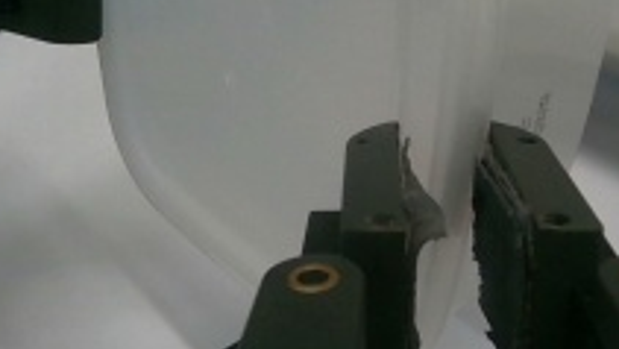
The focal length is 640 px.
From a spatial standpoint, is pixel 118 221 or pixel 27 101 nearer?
pixel 118 221

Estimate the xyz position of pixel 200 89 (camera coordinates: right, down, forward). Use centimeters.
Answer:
(-3.0, -2.4, 18.3)

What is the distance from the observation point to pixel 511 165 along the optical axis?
0.089m

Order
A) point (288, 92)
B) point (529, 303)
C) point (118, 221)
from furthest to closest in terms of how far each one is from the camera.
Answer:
point (118, 221) → point (288, 92) → point (529, 303)

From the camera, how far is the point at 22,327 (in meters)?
0.299

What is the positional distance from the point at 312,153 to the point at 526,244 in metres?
0.089

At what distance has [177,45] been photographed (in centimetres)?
18.1

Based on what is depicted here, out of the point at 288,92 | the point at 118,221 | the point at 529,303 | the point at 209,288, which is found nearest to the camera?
the point at 529,303

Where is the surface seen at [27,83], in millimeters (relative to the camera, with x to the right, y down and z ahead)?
(-175, -58, 421)

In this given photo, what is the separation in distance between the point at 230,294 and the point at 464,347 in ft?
0.327

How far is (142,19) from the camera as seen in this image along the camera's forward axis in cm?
18.5

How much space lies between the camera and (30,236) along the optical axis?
1.093 ft

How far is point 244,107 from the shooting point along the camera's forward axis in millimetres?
173

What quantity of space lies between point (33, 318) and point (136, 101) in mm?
144

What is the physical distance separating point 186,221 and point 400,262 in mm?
143

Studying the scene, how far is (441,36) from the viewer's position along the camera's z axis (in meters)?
0.095

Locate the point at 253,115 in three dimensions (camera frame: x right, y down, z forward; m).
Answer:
(-0.014, -0.016, 0.172)

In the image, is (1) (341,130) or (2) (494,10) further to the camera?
(1) (341,130)

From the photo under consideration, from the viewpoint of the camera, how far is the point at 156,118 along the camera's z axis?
0.665ft

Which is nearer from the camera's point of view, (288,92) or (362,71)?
(362,71)

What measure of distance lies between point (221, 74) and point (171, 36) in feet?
0.066

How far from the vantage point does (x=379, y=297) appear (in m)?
0.076

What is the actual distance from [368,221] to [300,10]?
0.241ft
